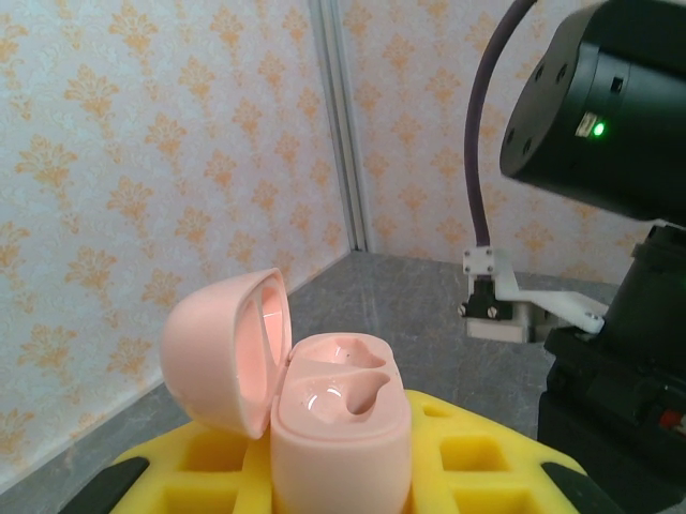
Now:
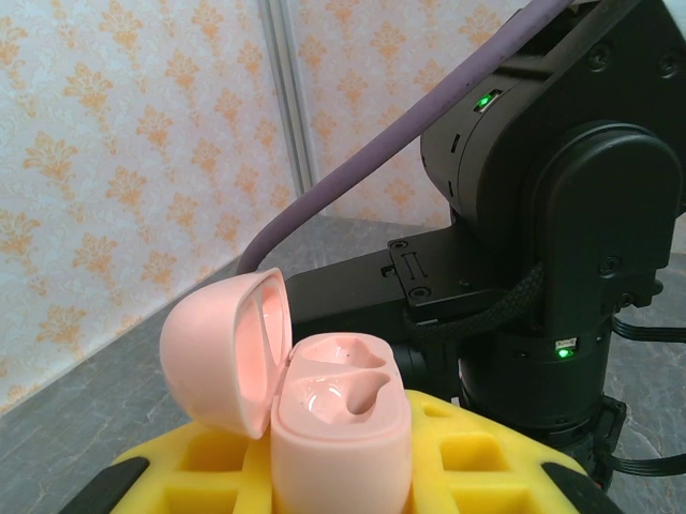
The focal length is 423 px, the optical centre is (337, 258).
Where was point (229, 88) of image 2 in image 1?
[289, 131]
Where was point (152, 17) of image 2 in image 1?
[223, 69]
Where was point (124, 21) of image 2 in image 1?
[199, 74]
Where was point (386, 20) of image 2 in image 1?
[441, 67]
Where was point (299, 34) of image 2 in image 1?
[355, 80]
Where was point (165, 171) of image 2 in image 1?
[228, 210]
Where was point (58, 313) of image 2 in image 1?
[126, 344]
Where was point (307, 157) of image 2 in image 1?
[358, 196]
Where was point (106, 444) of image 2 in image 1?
hidden
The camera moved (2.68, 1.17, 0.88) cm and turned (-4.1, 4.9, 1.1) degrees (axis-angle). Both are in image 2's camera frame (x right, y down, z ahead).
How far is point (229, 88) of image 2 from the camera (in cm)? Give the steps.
In image 1: (289, 131)
Lens distortion: small
Without the rotation = (289, 131) rotated by (4.1, -4.9, -1.1) degrees = (247, 97)
Shift in x = 247 - 229 = 18 px
Pixels from centre = 247 - 337 = -90 px
Depth = (focal length · move right - pixels from centre · move ahead) / shift = (423 · 2.68 - (-90) · 0.88) / 18 = (1133.64 - (-79.2)) / 18 = 1212.84 / 18 = 67.4 cm
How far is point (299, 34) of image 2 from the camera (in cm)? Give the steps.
In image 1: (355, 80)
Lens distortion: small
Without the rotation = (355, 80) rotated by (4.1, -4.9, -1.1) degrees = (315, 43)
Shift in x = 315 - 299 = 16 px
Pixels from centre = 315 - 337 = -22 px
Depth = (focal length · move right - pixels from centre · move ahead) / shift = (423 · 2.68 - (-22) · 0.88) / 16 = (1133.64 - (-19.36)) / 16 = 1153 / 16 = 72.1 cm
